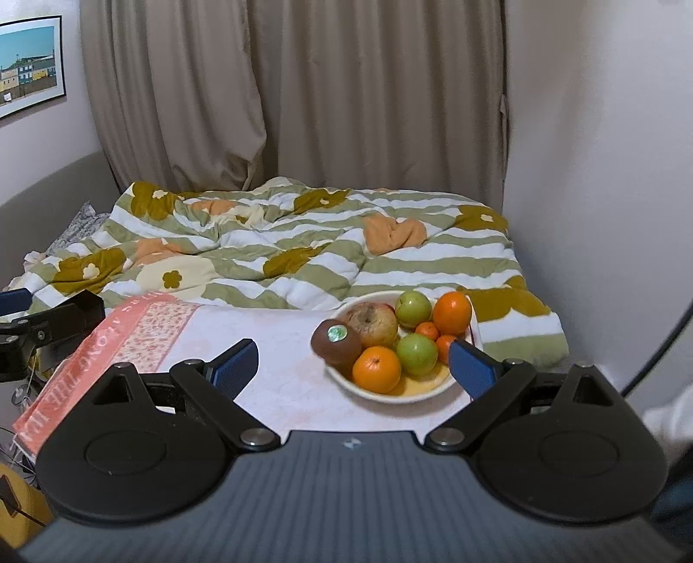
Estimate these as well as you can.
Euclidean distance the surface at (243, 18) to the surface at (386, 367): 147.7 centimeters
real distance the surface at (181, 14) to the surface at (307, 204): 115.1 centimeters
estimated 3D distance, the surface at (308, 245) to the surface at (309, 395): 71.1 centimeters
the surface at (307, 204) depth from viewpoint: 132.2 centimeters
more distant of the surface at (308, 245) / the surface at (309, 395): The surface at (308, 245)
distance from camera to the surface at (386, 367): 36.0 centimeters
